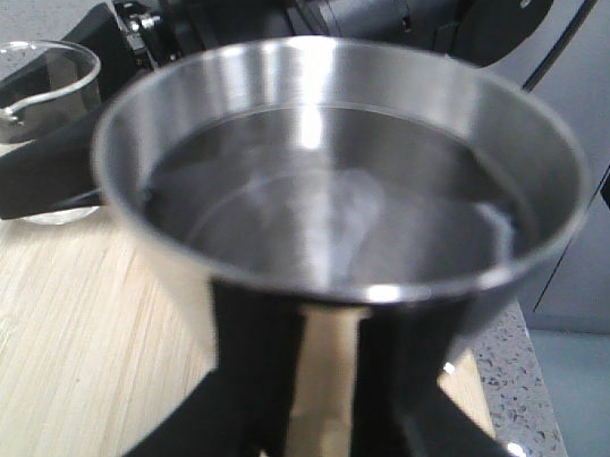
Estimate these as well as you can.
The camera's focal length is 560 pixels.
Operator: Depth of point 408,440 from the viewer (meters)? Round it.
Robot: 0.07
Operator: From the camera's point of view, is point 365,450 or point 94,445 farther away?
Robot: point 94,445
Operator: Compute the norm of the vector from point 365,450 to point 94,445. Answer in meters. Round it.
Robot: 0.13
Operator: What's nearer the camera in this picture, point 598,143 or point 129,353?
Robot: point 129,353
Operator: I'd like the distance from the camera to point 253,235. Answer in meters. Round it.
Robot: 0.10
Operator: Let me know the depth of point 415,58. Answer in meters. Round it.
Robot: 0.10
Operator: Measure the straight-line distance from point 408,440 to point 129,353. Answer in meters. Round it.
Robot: 0.15
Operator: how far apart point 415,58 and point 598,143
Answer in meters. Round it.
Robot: 0.90
